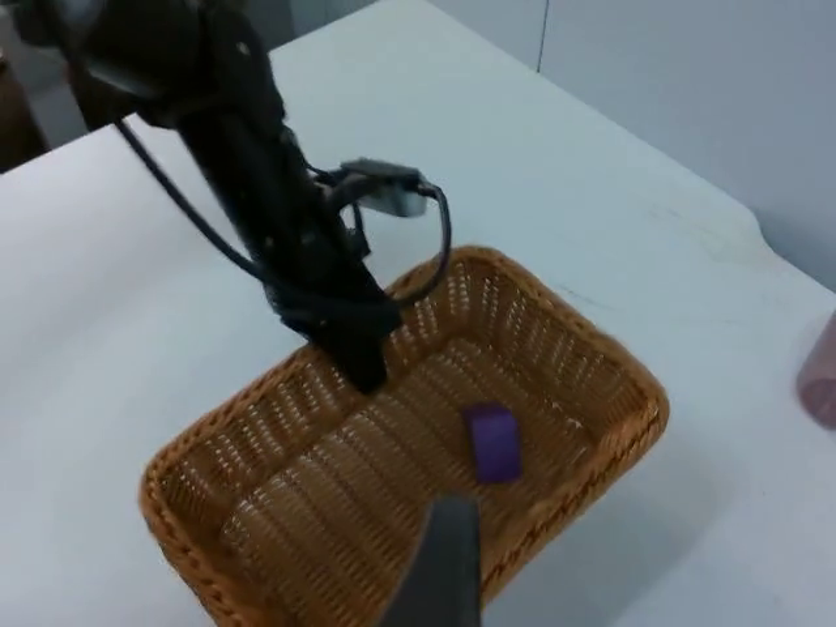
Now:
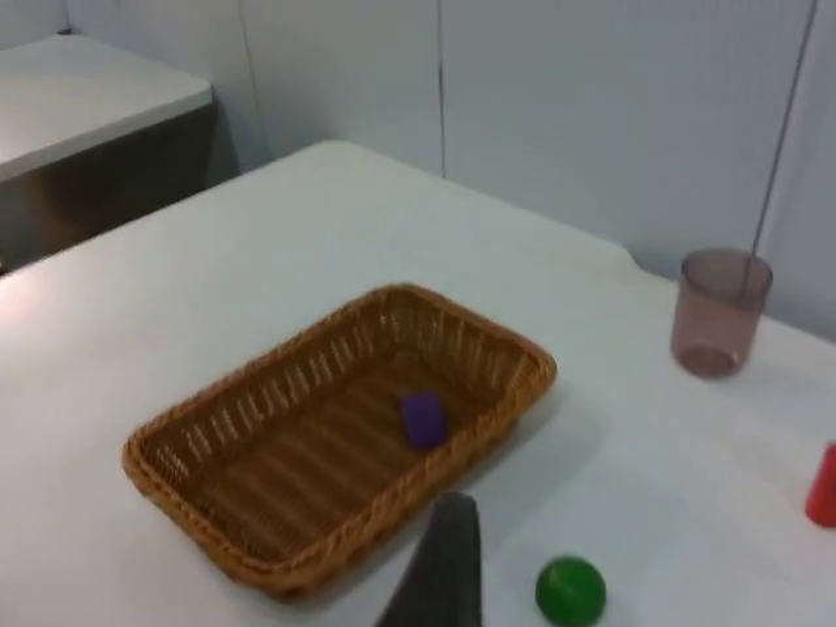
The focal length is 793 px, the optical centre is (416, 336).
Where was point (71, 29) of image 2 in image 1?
out of view
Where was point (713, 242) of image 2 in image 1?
out of view
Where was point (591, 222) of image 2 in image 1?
[714, 175]
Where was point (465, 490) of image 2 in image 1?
[540, 551]
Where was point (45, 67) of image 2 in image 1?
out of view
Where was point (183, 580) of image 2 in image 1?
out of view
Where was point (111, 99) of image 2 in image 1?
out of view
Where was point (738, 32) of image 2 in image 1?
out of view
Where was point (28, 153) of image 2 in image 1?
out of view
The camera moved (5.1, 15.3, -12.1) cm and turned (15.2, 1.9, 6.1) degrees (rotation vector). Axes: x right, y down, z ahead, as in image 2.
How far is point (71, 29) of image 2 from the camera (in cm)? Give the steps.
In image 1: out of view, so can't triangulate
Depth ≈ 161.6 cm
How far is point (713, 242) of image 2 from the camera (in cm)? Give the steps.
In image 1: out of view, so can't triangulate
Depth ≈ 79.7 cm
